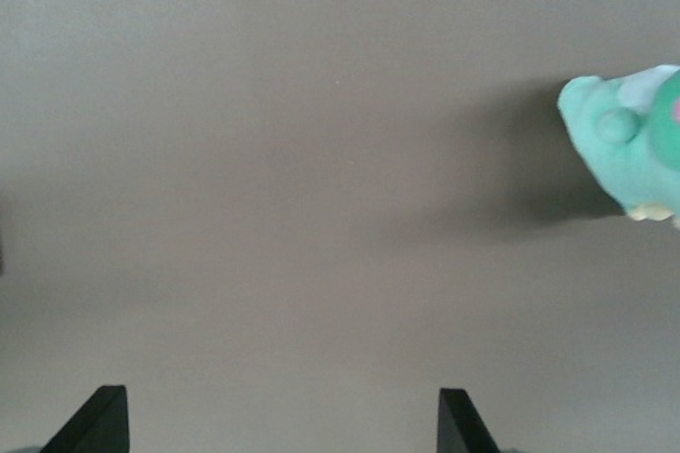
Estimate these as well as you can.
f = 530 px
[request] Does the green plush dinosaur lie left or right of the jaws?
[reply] right
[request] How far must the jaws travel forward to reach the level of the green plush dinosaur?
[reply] 16.5 centimeters
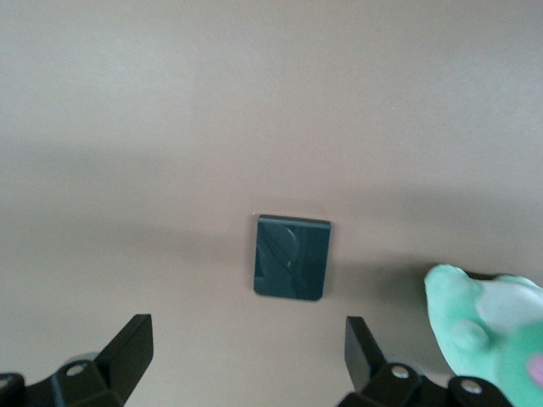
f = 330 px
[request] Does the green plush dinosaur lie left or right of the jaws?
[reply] right
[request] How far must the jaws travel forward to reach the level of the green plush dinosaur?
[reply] 7.2 centimeters
